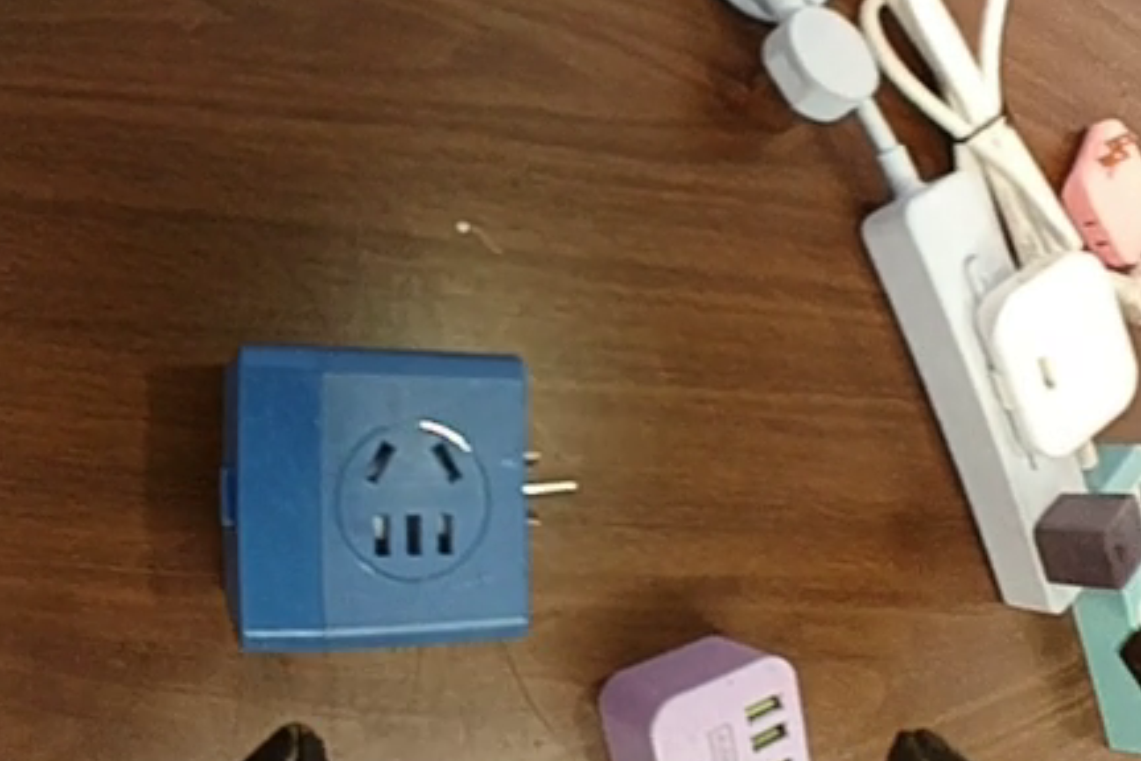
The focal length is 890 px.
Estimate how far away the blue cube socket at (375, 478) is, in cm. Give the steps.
True size ≈ 5.8 cm
Edge pixels: (375, 350), (375, 646)
Size in the image = 646 - 350 = 296 px
Distance = focal length × true size / size in the image = 890 × 5.8 / 296 = 17.4 cm
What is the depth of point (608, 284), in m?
0.26
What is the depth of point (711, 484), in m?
0.27
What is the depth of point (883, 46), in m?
0.32
